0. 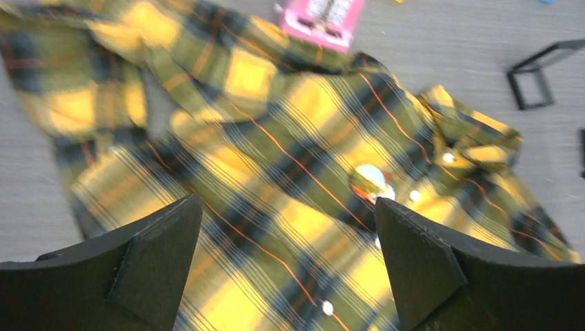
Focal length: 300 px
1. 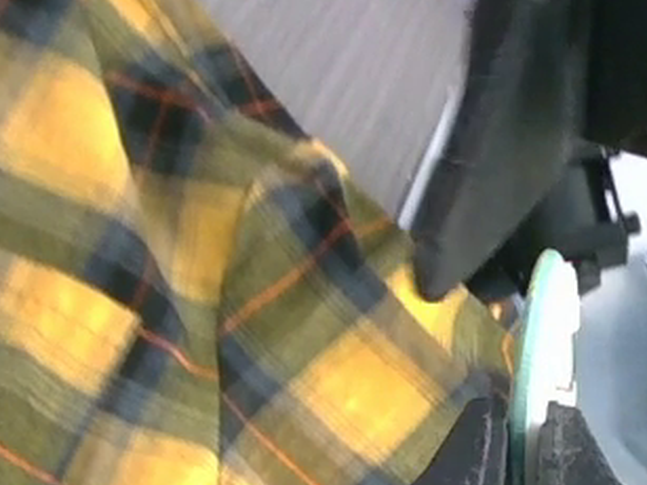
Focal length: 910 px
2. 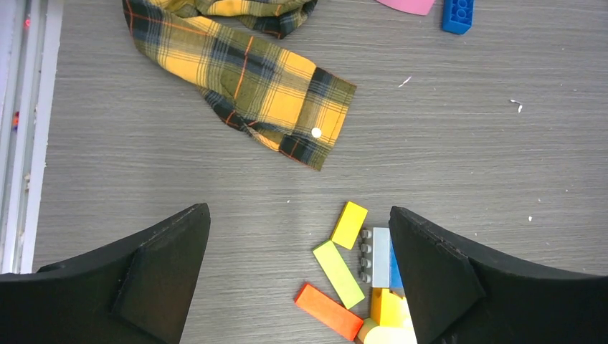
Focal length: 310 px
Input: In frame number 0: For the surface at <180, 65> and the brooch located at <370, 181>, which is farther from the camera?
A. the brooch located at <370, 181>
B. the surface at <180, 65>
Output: A.
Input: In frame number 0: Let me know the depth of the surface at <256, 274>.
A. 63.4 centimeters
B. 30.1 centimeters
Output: B.
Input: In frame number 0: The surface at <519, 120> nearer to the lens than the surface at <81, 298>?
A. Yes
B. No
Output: B.
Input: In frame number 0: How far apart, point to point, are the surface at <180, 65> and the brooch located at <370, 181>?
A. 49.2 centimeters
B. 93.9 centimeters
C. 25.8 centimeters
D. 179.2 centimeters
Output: C.
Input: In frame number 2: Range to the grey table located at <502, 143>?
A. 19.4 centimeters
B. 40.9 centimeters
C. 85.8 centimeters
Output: B.
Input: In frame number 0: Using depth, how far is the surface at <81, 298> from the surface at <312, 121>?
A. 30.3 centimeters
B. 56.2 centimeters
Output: A.
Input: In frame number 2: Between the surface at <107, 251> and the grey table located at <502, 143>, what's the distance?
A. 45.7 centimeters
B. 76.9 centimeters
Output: A.
